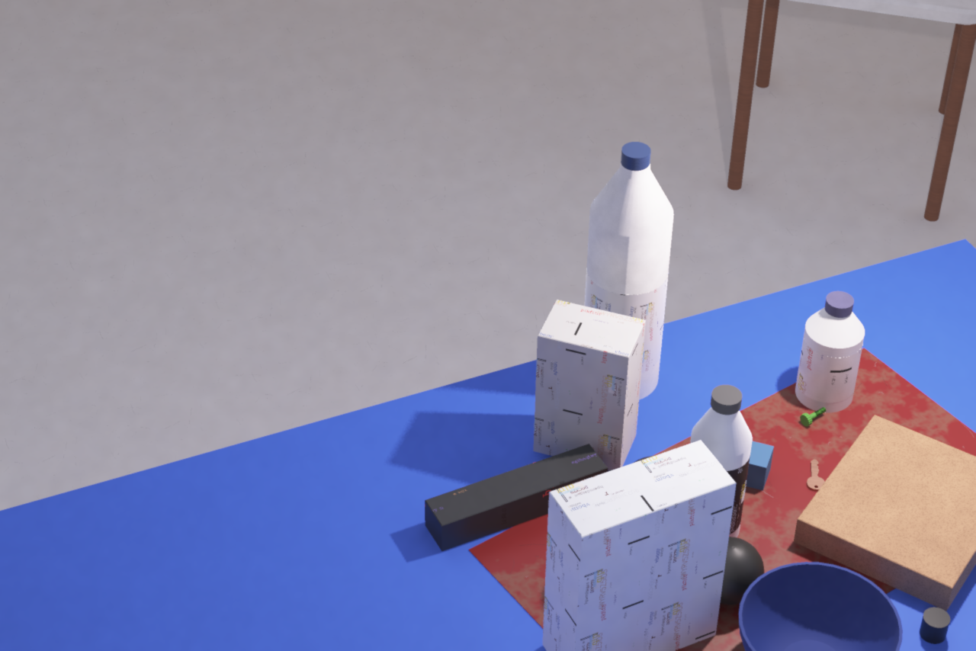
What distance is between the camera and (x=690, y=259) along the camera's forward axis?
3438 mm

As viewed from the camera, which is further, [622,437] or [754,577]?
[622,437]

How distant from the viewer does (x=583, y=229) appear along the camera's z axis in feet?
11.50

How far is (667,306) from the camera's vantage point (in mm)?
3333

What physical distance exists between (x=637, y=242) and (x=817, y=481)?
323 millimetres

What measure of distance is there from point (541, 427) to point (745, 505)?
230 millimetres

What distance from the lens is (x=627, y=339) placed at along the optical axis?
189.5cm

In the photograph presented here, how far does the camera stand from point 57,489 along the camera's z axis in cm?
296.2

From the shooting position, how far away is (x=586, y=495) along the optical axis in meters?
1.66

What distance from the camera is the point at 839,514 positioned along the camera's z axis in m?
1.89

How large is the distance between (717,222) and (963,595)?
5.705 ft

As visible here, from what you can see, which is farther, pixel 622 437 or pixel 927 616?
pixel 622 437

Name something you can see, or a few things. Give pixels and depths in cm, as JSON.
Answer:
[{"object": "cap", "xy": [934, 625], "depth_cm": 179.1}]

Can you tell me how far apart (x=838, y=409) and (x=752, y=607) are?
1.165 feet

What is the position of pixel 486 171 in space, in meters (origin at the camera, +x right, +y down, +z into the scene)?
(-0.004, -0.304, 3.649)

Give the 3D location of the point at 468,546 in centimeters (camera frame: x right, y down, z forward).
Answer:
(-2.0, 22.7, 189.7)

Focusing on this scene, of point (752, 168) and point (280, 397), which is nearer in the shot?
point (280, 397)

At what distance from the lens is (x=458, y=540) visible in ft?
6.21
